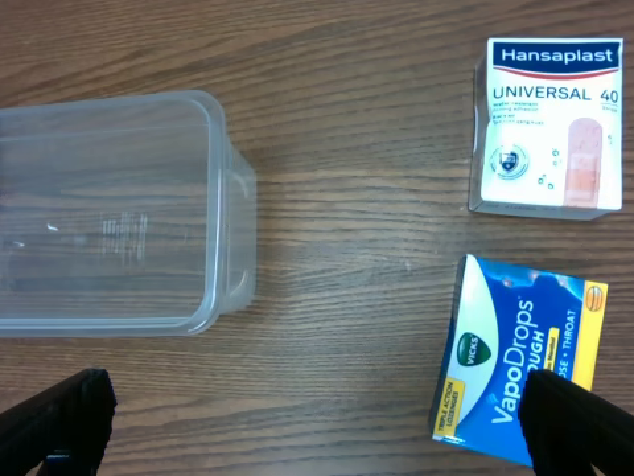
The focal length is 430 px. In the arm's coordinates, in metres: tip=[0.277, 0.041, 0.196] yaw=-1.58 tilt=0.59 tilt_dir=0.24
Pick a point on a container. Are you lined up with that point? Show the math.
Container: pixel (110, 255)
Where the gripper would land: (360, 327)
Error right in the picture ≈ -0.198 m
Error up in the picture ≈ 0.053 m
Picture right, in the arm's axes = (cos(yaw), sin(yaw)) = (cos(-1.58), sin(-1.58)) = (-0.009, -1.000)
Picture up, in the arm's axes = (-sin(yaw), cos(yaw)) = (1.000, -0.009)
Move = error right × picture right + error up × picture up = -0.198 × (-0.009, -1.000) + 0.053 × (1.000, -0.009) = (0.055, 0.198) m
New position = tip + move = (0.277, 0.041) + (0.055, 0.198) = (0.332, 0.239) m
Length of the move = √(0.055² + 0.198²) = 0.205 m
Lined up (within 0.02 m)? 0.205 ≥ 0.02, so no
